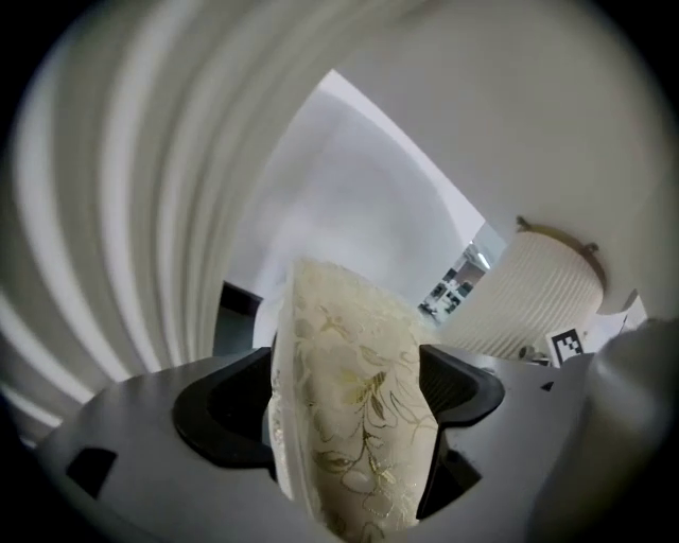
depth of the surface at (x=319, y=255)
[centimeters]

Roughly 50.3 cm.

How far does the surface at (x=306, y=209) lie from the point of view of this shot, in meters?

Roughly 0.425 m.

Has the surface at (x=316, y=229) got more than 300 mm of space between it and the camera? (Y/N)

Y.

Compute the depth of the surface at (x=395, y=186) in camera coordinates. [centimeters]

Roughly 41.4 cm.

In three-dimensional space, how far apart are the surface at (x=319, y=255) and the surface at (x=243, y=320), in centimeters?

Roughly 39.3 cm.

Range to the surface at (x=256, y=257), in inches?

Roughly 19.7 in.

